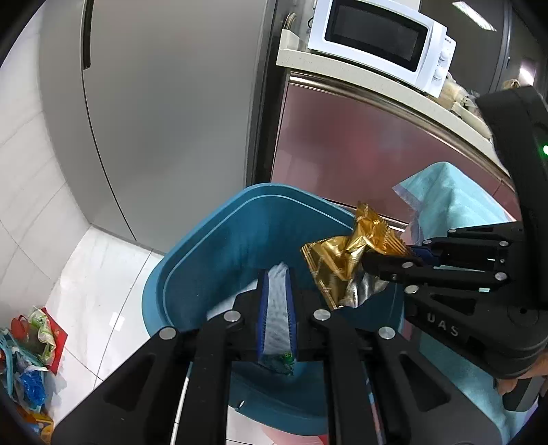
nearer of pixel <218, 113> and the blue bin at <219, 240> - The blue bin at <219, 240>.
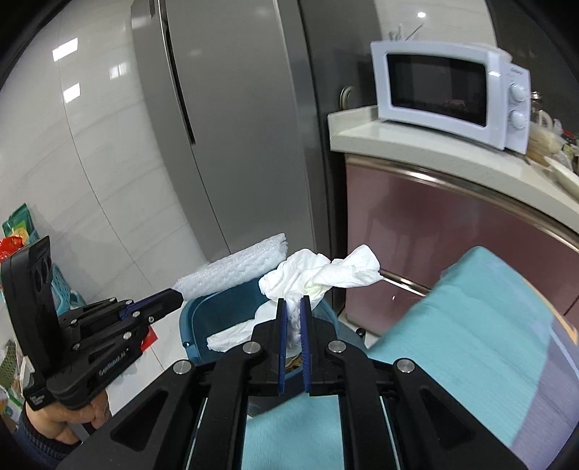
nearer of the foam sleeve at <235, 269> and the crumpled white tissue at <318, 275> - The crumpled white tissue.
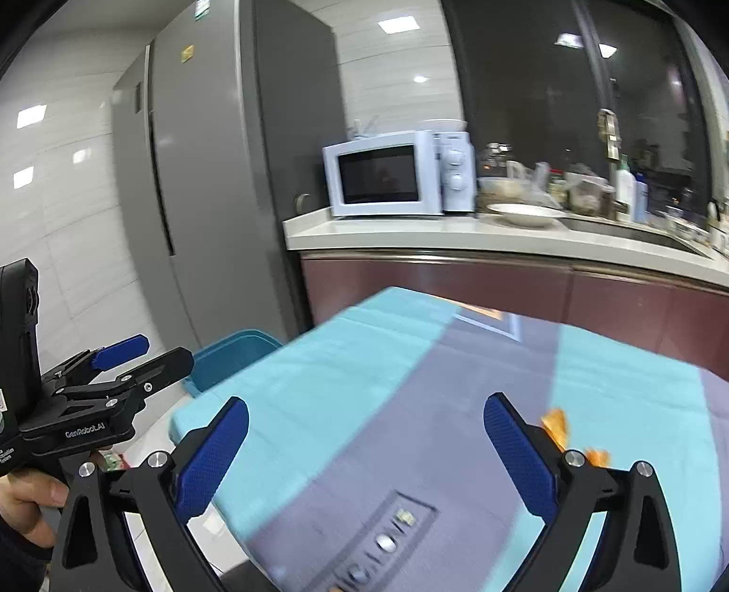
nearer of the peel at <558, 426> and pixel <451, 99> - The peel at <558, 426>.
